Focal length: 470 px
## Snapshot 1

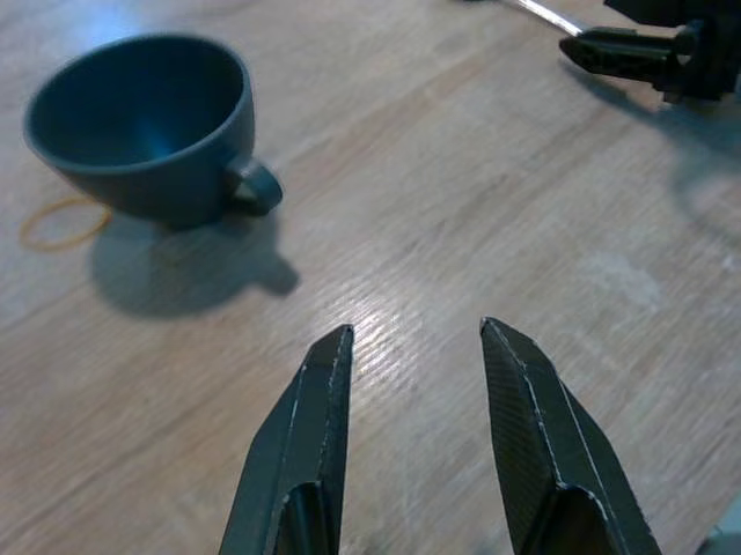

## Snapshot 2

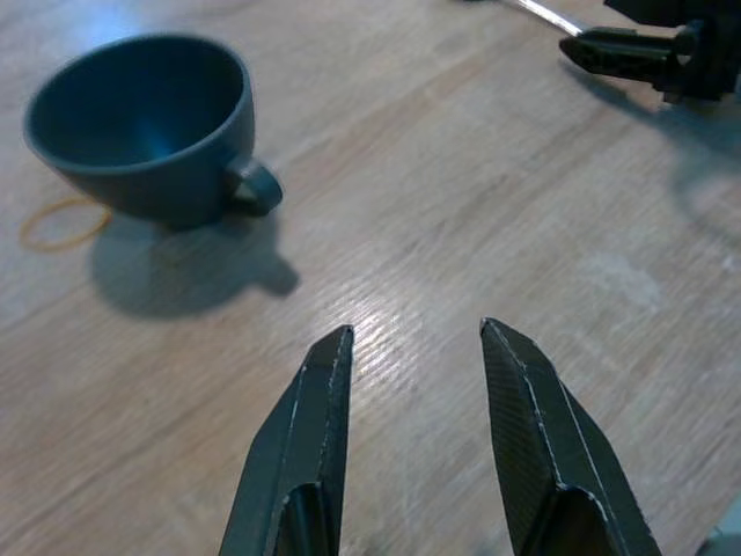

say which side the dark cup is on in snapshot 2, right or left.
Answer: Left.
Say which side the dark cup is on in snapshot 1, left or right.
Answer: Left.
